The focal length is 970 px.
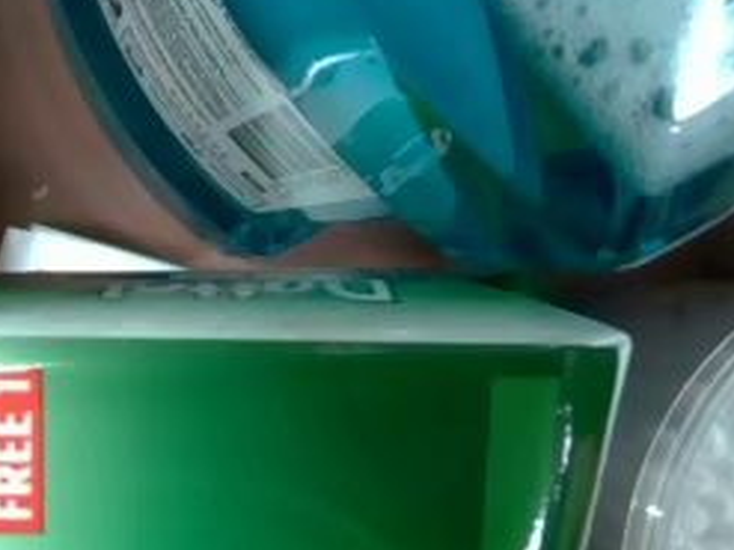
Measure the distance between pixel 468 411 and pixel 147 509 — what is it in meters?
0.022

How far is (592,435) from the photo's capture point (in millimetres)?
67

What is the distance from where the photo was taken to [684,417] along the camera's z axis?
0.129 metres

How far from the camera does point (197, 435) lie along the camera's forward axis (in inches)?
2.38

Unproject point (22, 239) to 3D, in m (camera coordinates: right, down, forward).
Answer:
(-0.064, -0.007, 0.173)

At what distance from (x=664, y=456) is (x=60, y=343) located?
91mm

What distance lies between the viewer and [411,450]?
0.063m

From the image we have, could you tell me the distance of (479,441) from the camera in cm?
6.4

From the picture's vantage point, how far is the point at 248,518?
2.44 inches

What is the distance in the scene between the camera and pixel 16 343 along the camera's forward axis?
5.8cm

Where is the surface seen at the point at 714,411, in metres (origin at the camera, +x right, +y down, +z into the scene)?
(0.043, 0.018, 0.129)

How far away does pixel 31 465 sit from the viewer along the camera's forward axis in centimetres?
5.8

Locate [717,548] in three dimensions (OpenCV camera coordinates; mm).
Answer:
(45, 36, 132)

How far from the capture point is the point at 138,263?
0.181 meters

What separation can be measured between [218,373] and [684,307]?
10.4 centimetres

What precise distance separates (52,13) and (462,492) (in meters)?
0.142
